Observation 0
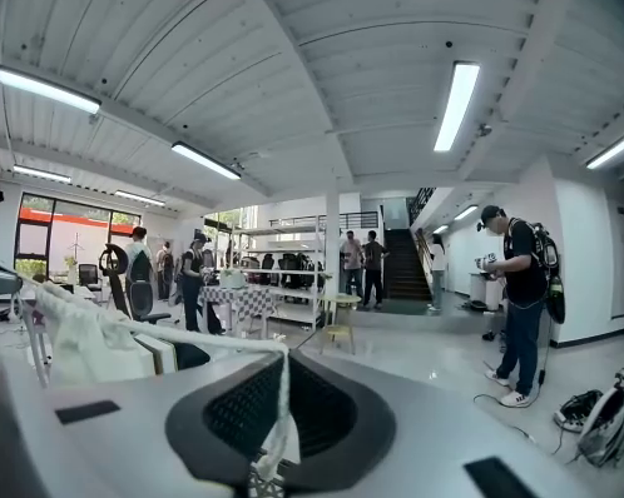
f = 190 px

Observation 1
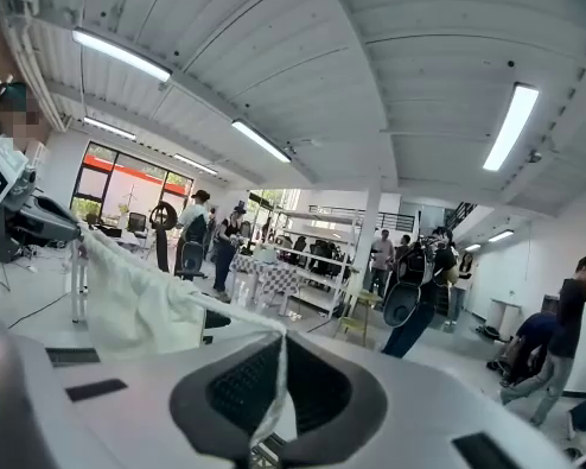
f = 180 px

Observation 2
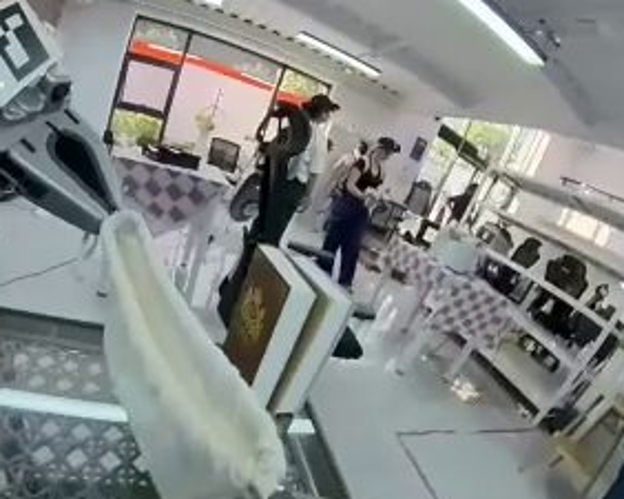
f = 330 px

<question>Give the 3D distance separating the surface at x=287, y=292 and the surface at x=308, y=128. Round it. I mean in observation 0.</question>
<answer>about 2.7 meters</answer>
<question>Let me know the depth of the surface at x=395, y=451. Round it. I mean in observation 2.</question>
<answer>about 1.5 meters</answer>
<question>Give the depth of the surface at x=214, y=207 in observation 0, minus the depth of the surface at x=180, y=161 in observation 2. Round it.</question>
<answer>2.8 meters</answer>
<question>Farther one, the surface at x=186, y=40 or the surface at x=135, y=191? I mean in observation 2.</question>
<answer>the surface at x=186, y=40</answer>
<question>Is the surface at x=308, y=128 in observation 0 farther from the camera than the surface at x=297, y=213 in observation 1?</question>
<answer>no</answer>
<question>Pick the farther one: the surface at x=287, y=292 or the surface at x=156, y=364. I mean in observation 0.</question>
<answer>the surface at x=287, y=292</answer>
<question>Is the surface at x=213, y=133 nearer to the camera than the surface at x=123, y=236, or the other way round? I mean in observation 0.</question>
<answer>the surface at x=213, y=133</answer>
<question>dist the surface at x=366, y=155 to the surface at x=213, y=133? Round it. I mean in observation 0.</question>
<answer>about 2.3 meters</answer>
